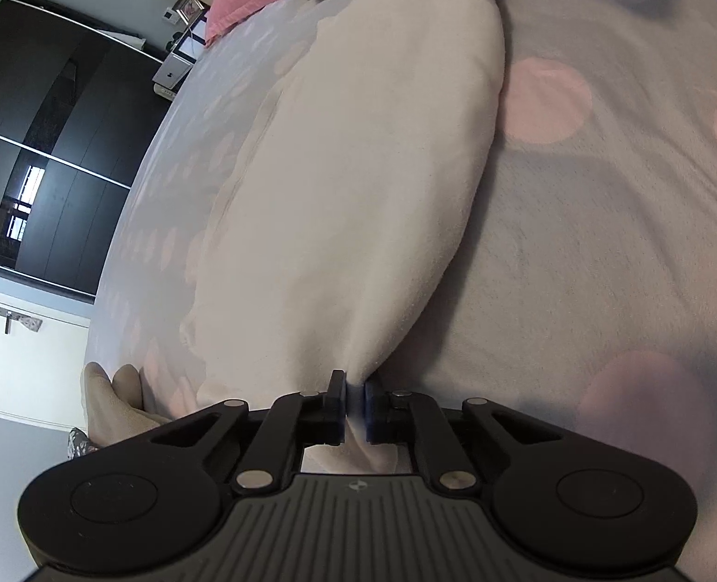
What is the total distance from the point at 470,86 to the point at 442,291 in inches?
4.85

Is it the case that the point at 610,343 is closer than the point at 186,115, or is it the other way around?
the point at 610,343

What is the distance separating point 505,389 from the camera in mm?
139

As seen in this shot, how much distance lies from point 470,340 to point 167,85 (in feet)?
7.36

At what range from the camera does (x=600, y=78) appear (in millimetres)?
138

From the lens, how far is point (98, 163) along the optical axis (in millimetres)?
1652

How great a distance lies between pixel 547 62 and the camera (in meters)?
0.16

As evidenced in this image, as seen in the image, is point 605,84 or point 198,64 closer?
point 605,84

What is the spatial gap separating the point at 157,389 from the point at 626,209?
510mm

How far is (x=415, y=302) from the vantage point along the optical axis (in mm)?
162

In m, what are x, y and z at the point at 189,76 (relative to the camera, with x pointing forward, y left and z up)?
(1.140, 0.718, 0.921)

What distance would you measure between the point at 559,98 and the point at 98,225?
95.83 inches

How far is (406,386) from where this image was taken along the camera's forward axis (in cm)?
17.0

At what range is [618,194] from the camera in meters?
0.12

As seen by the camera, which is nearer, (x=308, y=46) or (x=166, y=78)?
(x=308, y=46)

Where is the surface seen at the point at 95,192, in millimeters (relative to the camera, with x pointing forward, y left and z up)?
(1688, 1689, 647)

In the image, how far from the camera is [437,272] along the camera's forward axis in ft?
0.54
